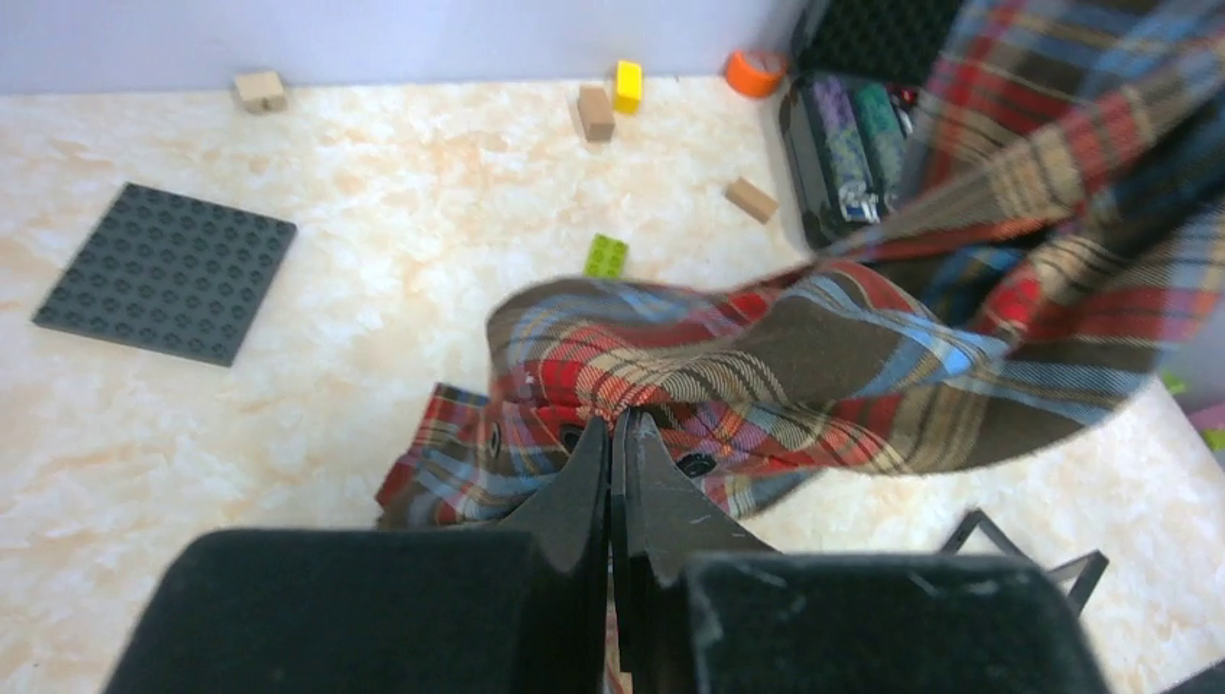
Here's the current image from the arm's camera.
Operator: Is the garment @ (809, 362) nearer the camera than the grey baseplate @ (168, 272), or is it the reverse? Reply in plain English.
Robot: Between the garment @ (809, 362) and the grey baseplate @ (168, 272), the lens is nearest to the garment.
